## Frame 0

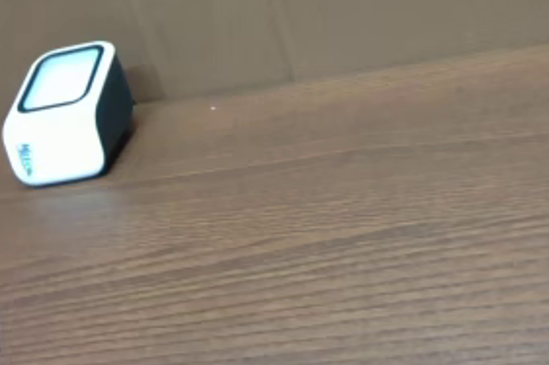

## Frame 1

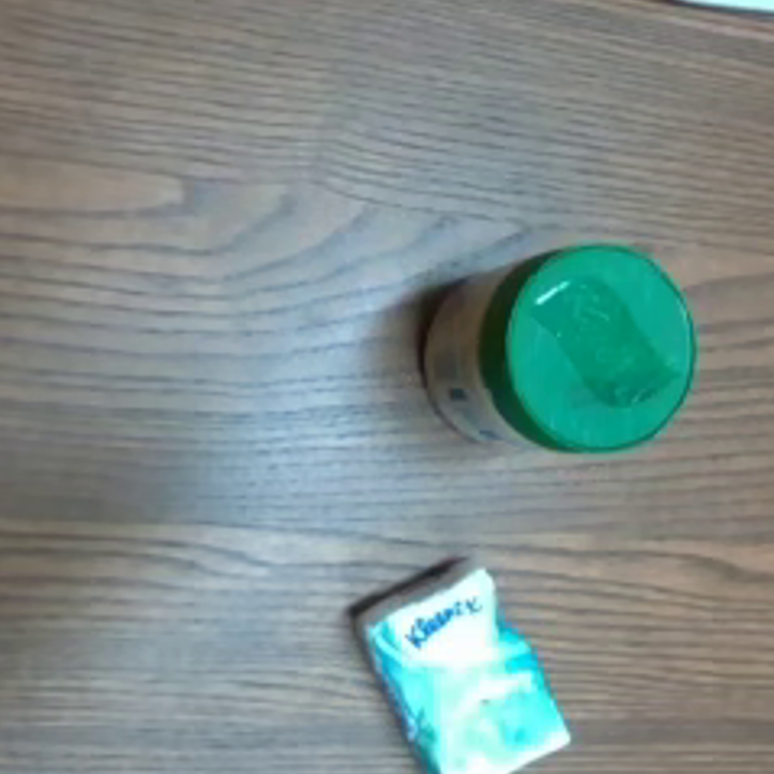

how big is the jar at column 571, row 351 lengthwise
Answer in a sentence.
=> The maximum extent of the jar at column 571, row 351 is roughly 3.7 inches.
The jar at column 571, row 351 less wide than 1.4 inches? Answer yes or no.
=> No
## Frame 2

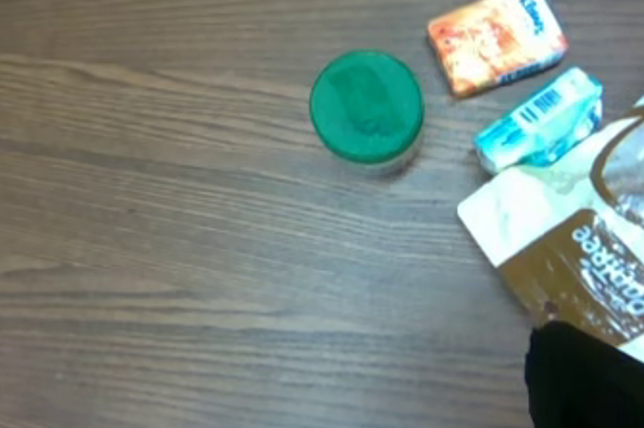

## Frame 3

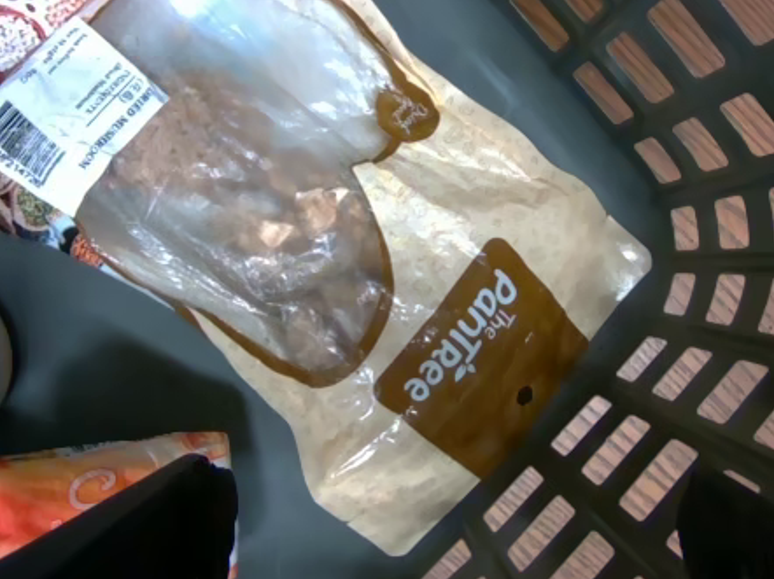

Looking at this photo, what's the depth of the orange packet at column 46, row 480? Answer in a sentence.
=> The scene depth at the orange packet at column 46, row 480 is 6.2 inches.
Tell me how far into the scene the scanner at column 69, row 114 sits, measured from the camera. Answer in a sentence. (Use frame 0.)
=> From where the picture was taken, the scanner at column 69, row 114 is about 21.6 inches away.
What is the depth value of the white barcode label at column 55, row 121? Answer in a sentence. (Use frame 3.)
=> Measured from the camera, the white barcode label at column 55, row 121 is 6.5 inches away.
